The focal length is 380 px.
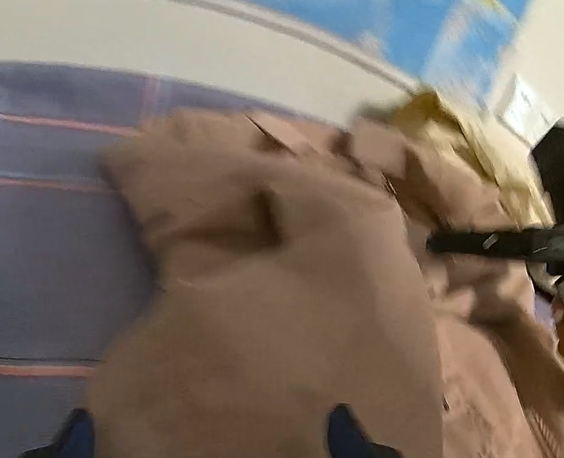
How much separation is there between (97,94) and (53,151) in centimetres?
11.7

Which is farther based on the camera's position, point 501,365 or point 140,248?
point 501,365

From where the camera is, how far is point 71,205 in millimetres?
214

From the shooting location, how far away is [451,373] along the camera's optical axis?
22.6cm

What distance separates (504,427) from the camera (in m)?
0.205

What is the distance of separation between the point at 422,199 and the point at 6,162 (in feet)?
1.269

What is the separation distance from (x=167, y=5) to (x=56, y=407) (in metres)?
0.375

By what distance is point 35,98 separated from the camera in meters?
0.322

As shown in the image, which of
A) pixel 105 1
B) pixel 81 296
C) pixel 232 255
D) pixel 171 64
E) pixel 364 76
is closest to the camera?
pixel 81 296

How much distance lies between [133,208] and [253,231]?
0.078 metres

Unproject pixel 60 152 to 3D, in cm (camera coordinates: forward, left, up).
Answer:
(26.2, 16.6, 6.7)

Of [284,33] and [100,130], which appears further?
[284,33]

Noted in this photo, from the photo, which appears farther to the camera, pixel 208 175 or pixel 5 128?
pixel 5 128

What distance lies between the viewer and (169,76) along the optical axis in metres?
0.382

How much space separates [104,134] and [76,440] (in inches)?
12.11

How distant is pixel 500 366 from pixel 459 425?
0.092 meters

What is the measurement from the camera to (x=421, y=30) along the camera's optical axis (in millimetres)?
429

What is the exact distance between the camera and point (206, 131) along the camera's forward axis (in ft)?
0.953

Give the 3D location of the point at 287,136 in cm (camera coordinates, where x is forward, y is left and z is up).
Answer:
(34.3, -0.7, 8.3)

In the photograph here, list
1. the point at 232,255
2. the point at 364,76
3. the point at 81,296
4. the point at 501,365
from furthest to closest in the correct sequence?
1. the point at 364,76
2. the point at 501,365
3. the point at 232,255
4. the point at 81,296

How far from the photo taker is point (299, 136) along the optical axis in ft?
1.188

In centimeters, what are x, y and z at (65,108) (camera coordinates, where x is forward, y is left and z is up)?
(33.8, 21.0, 13.5)

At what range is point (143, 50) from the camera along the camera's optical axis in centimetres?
35.7
